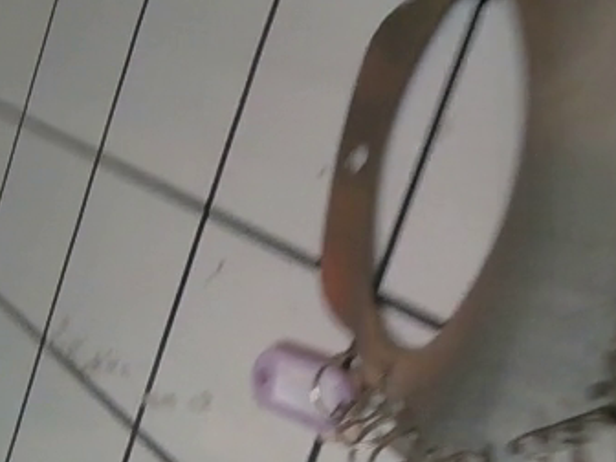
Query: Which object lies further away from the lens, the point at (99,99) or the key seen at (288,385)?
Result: The point at (99,99) is further.
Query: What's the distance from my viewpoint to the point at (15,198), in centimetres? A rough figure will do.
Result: About 44 cm from the camera.
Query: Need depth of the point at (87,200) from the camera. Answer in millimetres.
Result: Roughly 379 mm from the viewpoint.
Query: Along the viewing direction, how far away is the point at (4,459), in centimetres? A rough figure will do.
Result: Somewhere near 40 cm.
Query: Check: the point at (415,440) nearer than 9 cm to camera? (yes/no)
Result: no
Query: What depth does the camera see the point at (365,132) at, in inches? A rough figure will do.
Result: It's about 10 in away.
